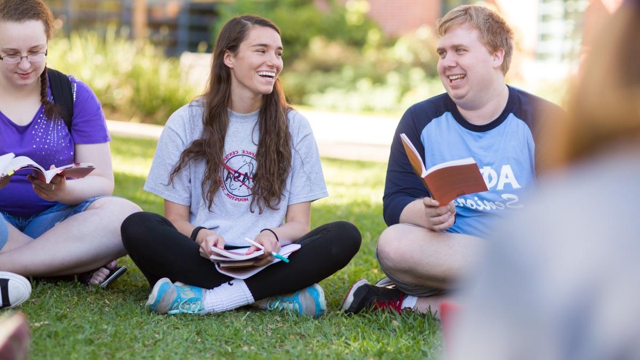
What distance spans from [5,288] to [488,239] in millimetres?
2539

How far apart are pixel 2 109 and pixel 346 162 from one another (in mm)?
5517

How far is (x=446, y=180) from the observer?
9.18 feet

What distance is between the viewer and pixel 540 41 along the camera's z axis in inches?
614

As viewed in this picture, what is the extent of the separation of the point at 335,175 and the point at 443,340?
5.00 meters

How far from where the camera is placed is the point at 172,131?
3582 millimetres

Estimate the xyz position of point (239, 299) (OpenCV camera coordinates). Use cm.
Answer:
(-37, 55, 329)

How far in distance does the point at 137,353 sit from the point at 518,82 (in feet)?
43.2

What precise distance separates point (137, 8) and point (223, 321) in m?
17.4

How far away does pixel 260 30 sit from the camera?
3.66 meters

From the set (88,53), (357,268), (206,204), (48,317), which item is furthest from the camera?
(88,53)

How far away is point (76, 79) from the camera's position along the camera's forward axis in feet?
12.5

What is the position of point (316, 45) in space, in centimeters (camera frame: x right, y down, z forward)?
(-9, -309, 1636)

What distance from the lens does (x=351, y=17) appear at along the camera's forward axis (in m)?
17.2

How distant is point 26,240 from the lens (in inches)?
138

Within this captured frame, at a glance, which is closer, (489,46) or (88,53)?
(489,46)

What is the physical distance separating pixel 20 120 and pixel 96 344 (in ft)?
4.63

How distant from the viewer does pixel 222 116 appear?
3.62 meters

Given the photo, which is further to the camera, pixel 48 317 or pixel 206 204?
pixel 206 204

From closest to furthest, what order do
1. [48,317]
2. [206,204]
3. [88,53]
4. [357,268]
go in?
[48,317]
[206,204]
[357,268]
[88,53]

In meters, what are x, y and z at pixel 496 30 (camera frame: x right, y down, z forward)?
(0.83, -0.71, 3.37)

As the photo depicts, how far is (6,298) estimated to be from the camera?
2.95 m

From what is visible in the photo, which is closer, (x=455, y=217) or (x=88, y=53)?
(x=455, y=217)
